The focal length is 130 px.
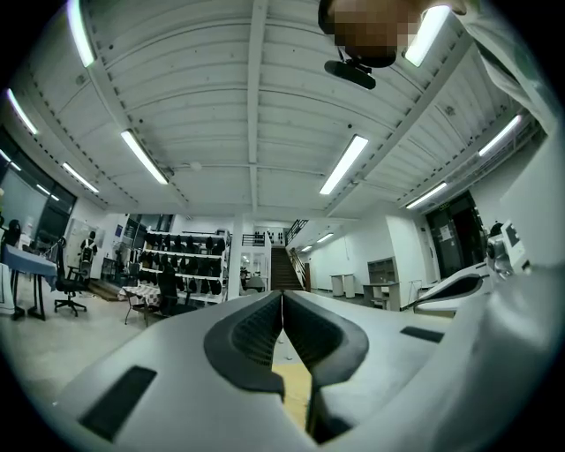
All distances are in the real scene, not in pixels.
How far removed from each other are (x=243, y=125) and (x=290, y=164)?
3.408ft

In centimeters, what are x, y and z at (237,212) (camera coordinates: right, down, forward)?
(-115.0, -37.0, 342.4)

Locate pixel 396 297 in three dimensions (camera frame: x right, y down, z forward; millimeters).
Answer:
(2702, 1663, 2325)

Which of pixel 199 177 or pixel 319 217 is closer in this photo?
pixel 199 177

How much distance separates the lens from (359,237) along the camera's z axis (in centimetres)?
394.9

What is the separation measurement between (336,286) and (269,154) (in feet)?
15.177

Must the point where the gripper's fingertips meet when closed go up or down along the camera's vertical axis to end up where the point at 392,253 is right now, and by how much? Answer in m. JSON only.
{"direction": "down", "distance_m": 0.650}

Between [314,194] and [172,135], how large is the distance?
3.046 meters

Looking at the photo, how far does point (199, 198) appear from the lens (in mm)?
3097

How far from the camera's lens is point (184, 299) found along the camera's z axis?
6.771ft

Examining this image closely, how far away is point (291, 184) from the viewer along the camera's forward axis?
9.198 ft

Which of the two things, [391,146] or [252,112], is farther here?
[391,146]

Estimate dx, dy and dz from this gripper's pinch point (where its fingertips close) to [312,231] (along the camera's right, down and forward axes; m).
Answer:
(1.148, 0.149, 4.696)

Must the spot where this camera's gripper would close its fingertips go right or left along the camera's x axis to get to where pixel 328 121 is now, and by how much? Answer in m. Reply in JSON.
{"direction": "right", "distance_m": 0.636}

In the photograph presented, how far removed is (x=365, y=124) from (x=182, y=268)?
13.341ft

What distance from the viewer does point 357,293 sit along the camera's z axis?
3.810 m

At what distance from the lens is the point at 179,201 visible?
285.5 centimetres

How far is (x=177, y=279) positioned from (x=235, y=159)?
101.50 inches

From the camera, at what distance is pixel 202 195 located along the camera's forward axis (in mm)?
3020

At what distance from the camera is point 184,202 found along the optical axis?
119.91 inches

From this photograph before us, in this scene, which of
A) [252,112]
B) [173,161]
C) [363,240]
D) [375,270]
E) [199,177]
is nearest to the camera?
[252,112]

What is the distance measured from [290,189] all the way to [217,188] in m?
1.664

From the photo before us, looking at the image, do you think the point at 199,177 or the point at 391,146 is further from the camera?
the point at 199,177

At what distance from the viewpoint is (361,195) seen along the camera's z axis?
3.057 metres

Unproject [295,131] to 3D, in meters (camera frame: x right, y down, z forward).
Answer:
(0.197, -1.350, 1.650)

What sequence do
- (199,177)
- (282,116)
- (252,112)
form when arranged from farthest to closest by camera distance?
1. (199,177)
2. (282,116)
3. (252,112)

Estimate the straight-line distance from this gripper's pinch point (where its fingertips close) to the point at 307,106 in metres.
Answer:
1.982
